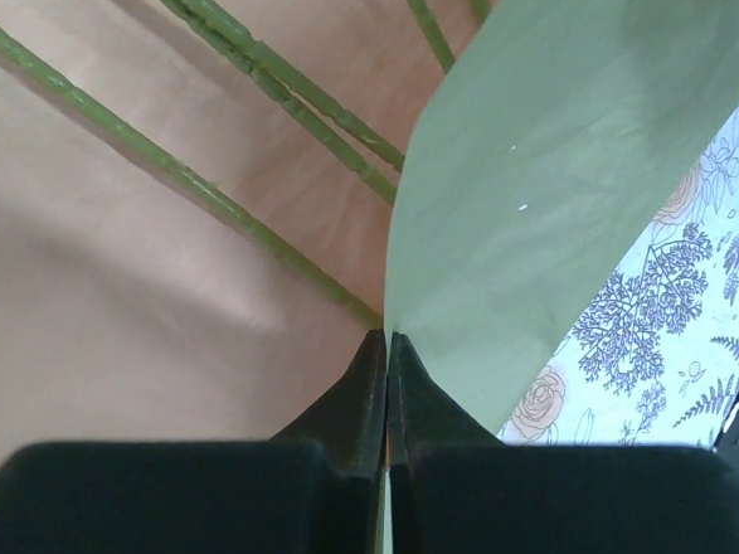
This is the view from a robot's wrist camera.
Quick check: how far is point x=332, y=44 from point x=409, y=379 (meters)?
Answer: About 0.101 meters
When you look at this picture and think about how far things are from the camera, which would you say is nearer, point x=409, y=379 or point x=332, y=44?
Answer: Point x=409, y=379
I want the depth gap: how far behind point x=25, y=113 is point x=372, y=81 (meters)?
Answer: About 0.030 meters
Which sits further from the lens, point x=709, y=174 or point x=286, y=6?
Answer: Point x=709, y=174
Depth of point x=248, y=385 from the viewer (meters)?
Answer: About 0.160 meters
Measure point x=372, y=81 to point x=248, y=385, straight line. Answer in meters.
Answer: About 0.097 meters
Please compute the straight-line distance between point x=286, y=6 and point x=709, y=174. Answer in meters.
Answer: About 0.188 meters
